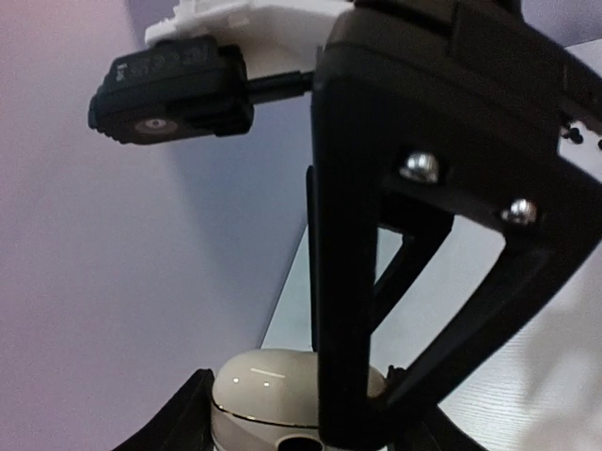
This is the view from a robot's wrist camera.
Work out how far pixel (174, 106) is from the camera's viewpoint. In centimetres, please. It's 9 centimetres away.
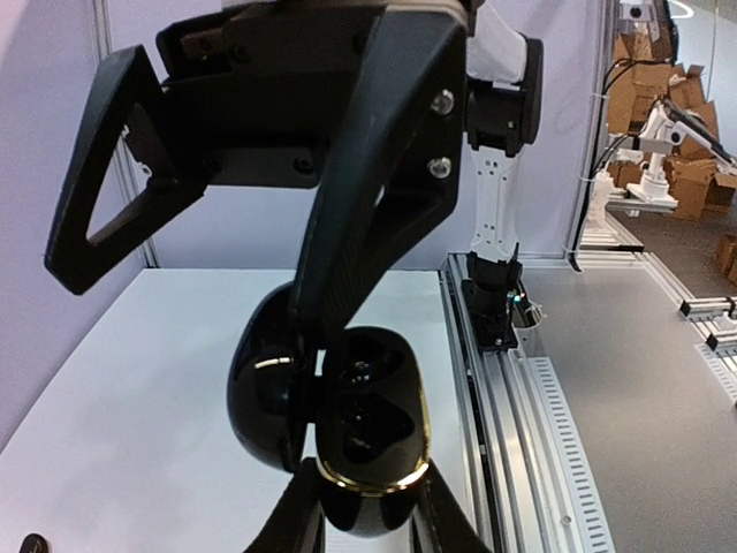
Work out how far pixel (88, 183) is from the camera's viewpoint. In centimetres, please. It's 9 centimetres away.
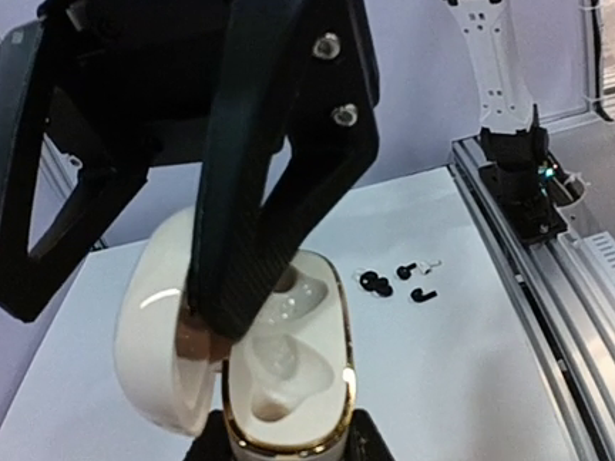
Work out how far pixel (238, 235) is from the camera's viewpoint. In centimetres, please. It's 8 centimetres away.
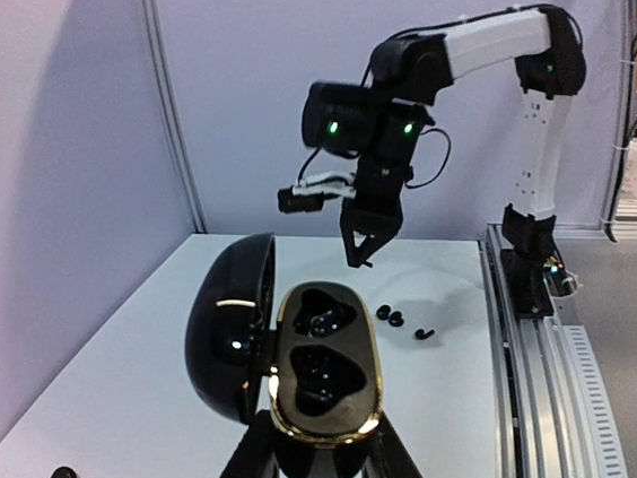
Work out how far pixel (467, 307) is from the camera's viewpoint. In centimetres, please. It's 60 centimetres away.
